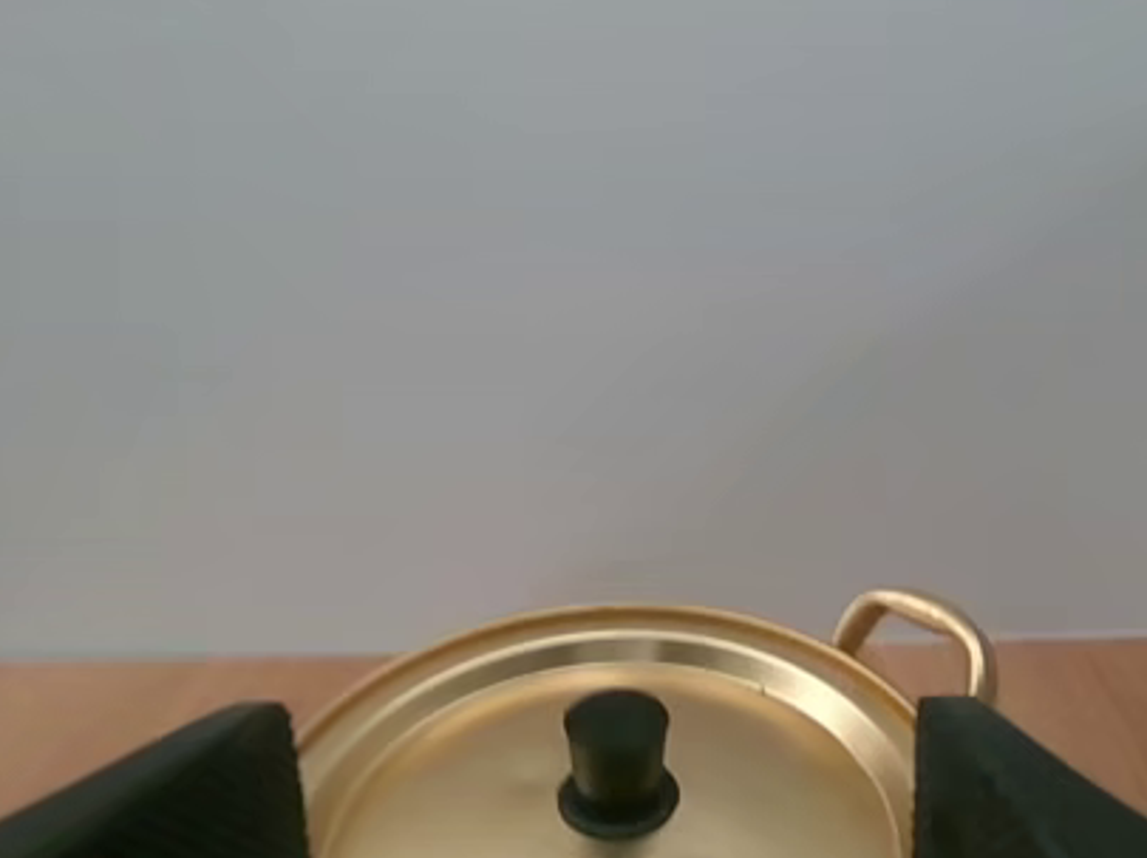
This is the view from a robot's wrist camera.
### length the black knob please
No need to be exact.
3 centimeters.

